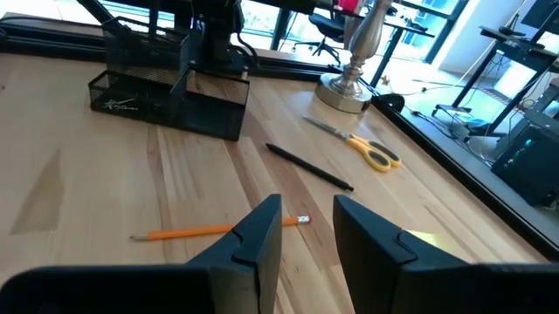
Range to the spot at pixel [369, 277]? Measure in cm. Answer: 7.3cm
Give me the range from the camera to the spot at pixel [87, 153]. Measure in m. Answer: 0.320m
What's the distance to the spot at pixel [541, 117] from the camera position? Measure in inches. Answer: 99.8in
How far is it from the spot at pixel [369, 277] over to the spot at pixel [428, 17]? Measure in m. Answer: 5.436m
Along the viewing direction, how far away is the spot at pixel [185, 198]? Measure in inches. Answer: 12.3in
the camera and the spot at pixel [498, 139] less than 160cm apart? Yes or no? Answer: no
